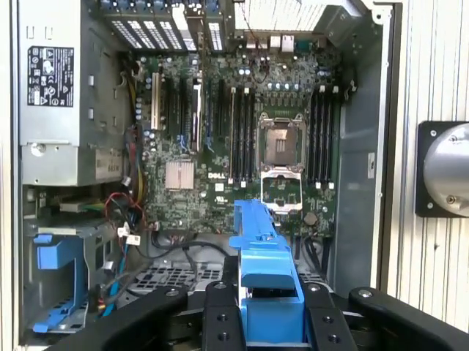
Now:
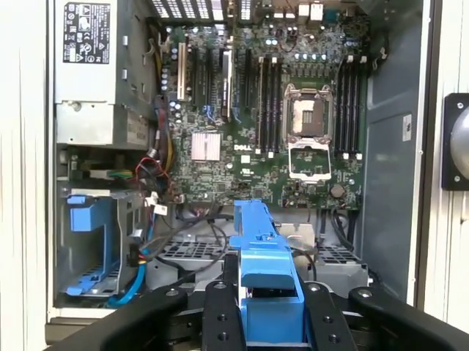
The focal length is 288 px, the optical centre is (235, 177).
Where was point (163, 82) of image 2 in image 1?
[138, 111]
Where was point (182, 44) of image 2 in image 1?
[155, 74]
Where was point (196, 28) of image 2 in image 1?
[169, 58]
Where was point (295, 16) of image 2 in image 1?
[267, 47]
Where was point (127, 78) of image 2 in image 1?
[93, 117]
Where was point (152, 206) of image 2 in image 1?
[125, 237]
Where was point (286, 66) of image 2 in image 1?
[260, 94]
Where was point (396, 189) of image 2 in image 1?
[361, 224]
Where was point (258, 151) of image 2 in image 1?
[230, 181]
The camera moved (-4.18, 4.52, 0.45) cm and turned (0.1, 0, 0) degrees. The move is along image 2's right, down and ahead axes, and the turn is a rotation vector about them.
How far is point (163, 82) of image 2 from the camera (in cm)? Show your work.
Match in image 1: (138, 111)
Lens distortion: small
With the camera's turn undone = (138, 111) rotated by (-0.1, 0, 0) degrees = (138, 112)
Shift in y = 112 − 82 = 30 px
Pixels from centre = 112 − 177 = -65 px
Depth = (focal length × move down − pixels from centre × move ahead) ÷ shift = (288 × 4.52 − (-65) × 0.45) ÷ 30 = (1301.76 − (-29.25)) ÷ 30 = 1331.01 ÷ 30 = 44.4 cm
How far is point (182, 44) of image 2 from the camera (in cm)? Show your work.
Match in image 1: (155, 74)
Lens distortion: small
With the camera's turn undone = (155, 74) rotated by (-0.1, 0, 0) degrees = (155, 75)
Shift in y = 75 − 44 = 31 px
Pixels from centre = 75 − 177 = -102 px
Depth = (focal length × move down − pixels from centre × move ahead) ÷ shift = (288 × 4.52 − (-102) × 0.45) ÷ 31 = (1301.76 − (-45.9)) ÷ 31 = 1347.66 ÷ 31 = 43.5 cm
